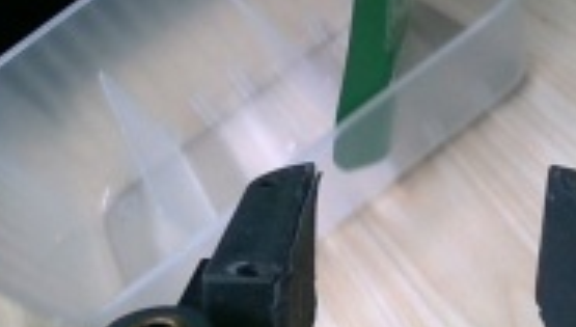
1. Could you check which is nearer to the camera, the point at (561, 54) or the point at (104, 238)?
point at (561, 54)
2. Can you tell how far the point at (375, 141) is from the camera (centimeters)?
26.3
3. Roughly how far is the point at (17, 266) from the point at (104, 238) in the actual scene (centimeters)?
8.6
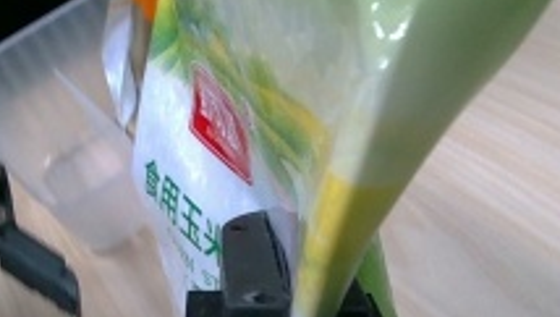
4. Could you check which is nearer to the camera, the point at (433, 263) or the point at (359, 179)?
point at (359, 179)
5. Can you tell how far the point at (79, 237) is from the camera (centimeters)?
32.2
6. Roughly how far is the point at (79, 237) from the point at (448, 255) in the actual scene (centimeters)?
20.3
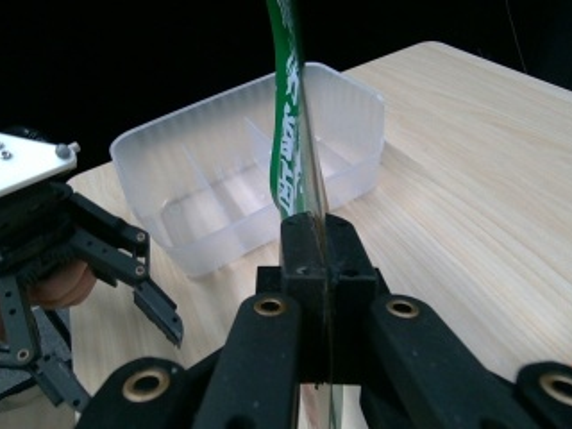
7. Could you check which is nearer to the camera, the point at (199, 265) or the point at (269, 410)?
point at (269, 410)
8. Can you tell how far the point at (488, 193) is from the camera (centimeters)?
37.3
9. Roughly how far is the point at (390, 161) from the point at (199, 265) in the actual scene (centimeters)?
23.5
